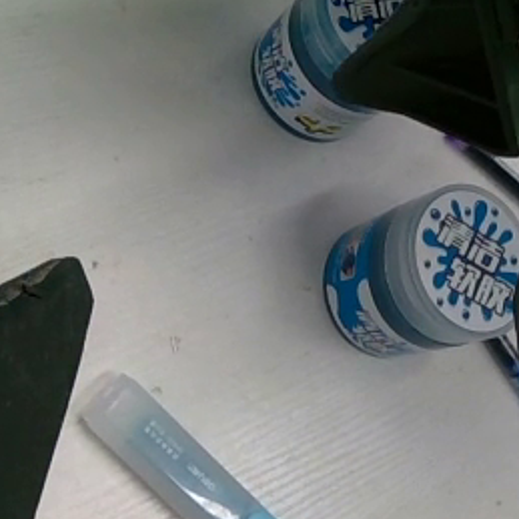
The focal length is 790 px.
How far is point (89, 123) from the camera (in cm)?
32.8
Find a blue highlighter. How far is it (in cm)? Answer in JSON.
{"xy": [201, 495], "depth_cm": 29.7}
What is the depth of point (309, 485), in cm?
33.0
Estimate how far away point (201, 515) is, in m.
0.295
